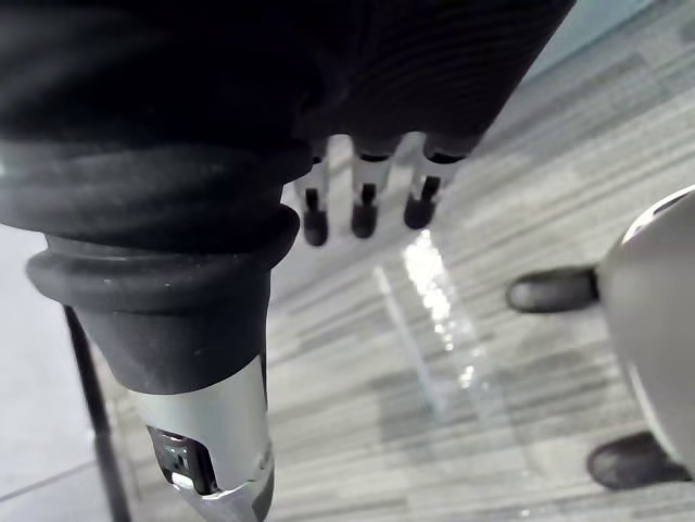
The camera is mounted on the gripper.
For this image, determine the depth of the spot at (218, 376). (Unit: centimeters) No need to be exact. Close to 7 cm.
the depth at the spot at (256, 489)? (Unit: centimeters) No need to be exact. 8 cm, roughly.
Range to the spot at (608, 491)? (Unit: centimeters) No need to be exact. It's about 45 cm away.
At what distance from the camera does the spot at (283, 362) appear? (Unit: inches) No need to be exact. The depth is 28 in.
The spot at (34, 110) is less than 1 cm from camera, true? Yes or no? No.
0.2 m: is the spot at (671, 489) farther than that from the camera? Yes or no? Yes.
